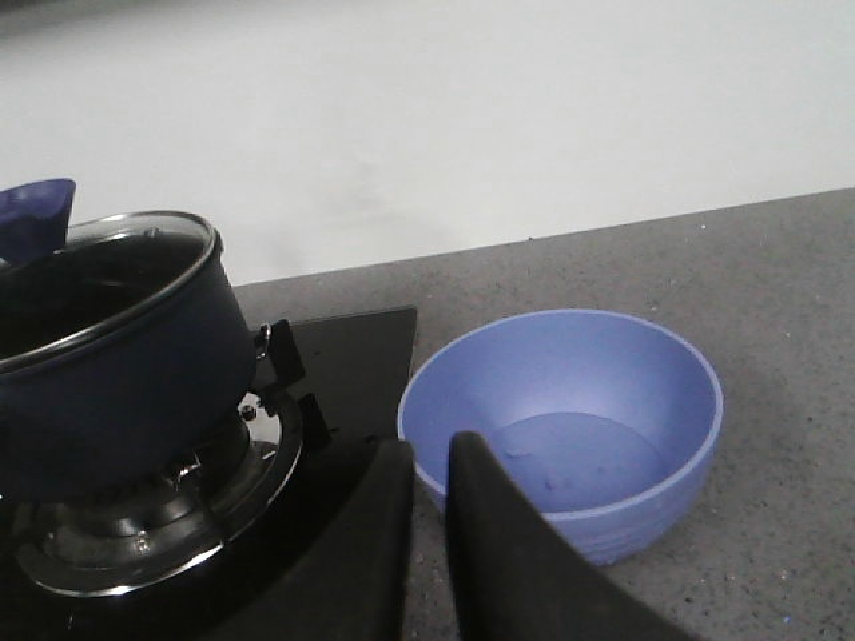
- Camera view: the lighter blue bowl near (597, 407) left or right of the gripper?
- right
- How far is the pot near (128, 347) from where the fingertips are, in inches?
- around 9.2 inches
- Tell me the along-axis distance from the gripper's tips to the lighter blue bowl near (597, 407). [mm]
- around 235 millimetres
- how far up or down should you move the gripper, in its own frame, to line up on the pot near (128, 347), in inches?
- down by 2.1 inches
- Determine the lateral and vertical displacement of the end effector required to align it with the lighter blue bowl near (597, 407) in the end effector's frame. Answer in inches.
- right by 3.9 inches / down by 4.6 inches
